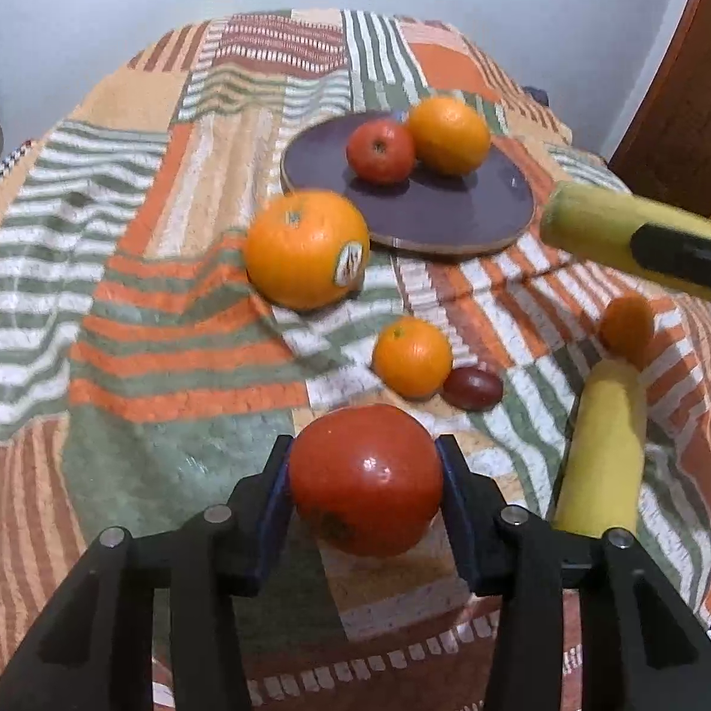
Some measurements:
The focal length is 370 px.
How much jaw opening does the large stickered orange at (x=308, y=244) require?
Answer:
2.4 in
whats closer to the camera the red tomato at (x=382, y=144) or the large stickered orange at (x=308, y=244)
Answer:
The large stickered orange
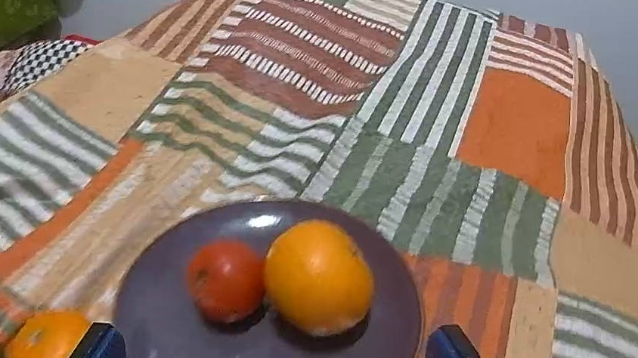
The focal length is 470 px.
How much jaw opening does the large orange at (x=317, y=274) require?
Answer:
2.3 in
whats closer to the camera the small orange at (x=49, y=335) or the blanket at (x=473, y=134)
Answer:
The small orange
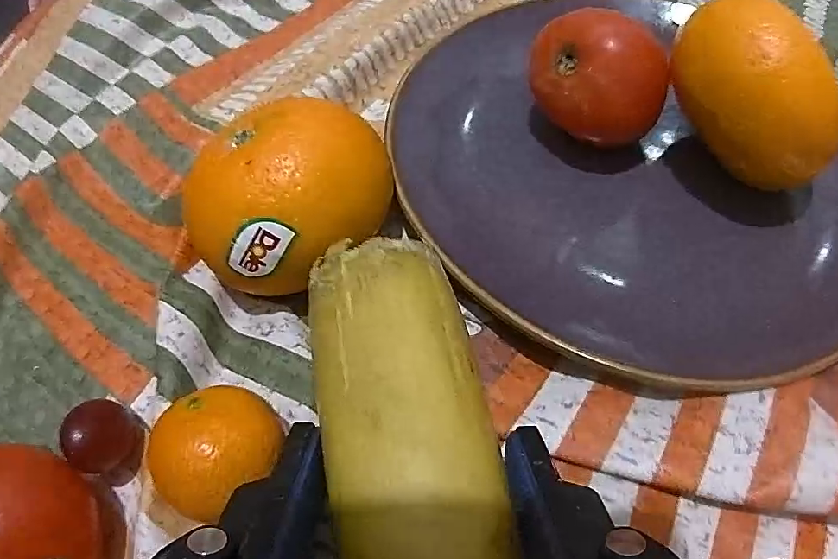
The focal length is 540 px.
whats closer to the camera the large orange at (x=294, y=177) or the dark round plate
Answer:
The large orange
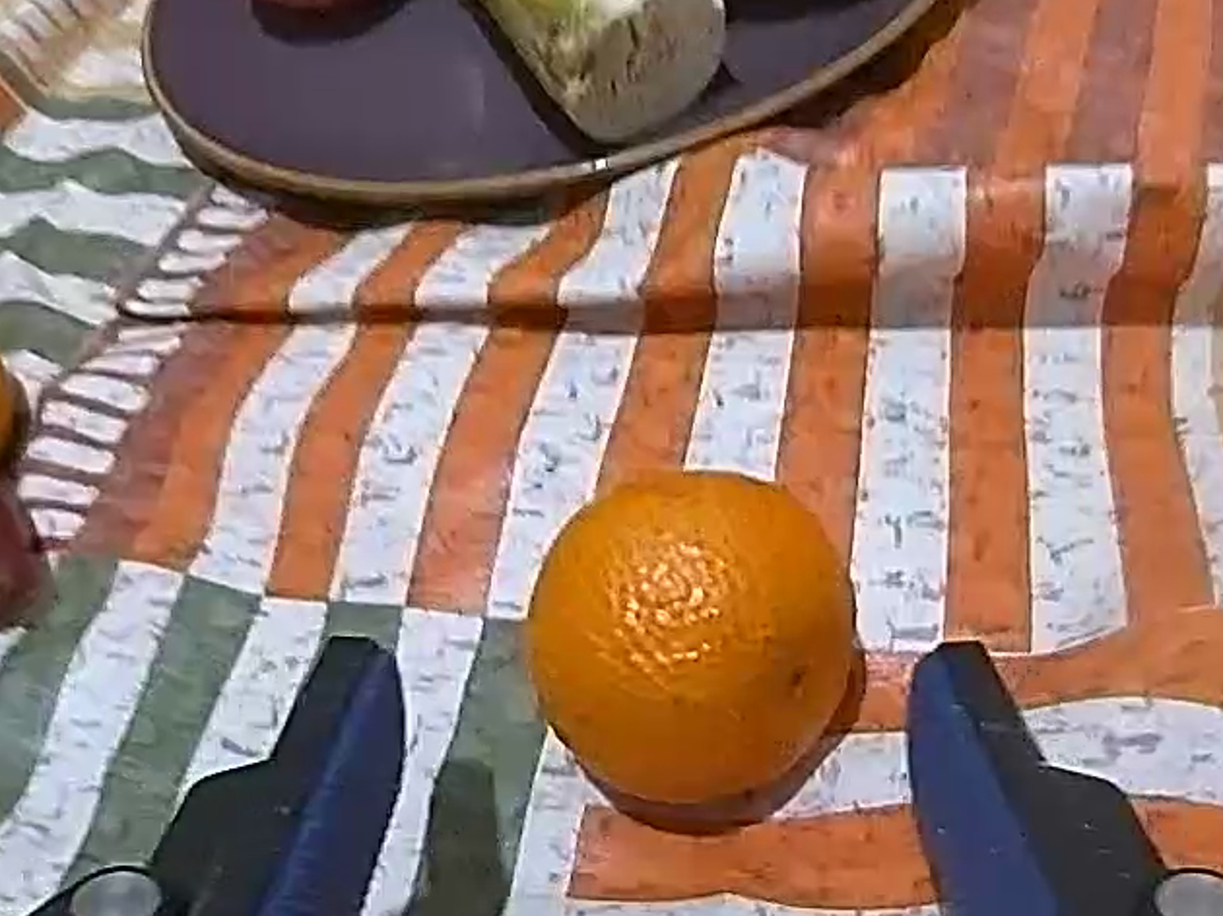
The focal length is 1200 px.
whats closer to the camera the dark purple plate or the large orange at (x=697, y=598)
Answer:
The large orange
